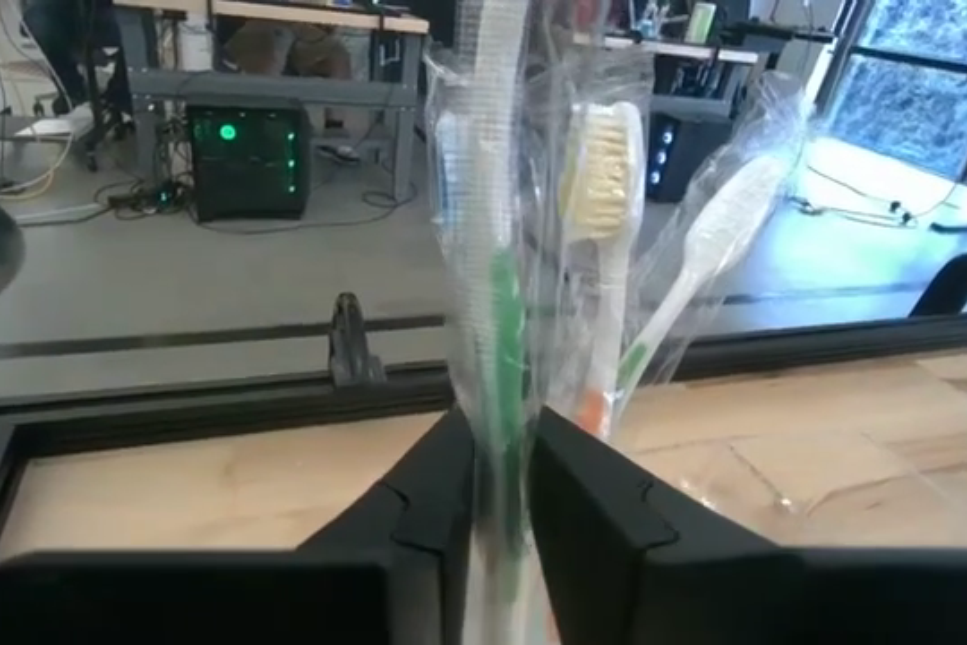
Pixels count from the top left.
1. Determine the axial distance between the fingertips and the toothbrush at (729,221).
4.0 cm
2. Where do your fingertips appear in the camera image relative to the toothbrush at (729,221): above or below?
below
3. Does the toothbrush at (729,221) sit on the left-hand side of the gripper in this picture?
nope
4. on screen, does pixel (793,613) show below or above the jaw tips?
below
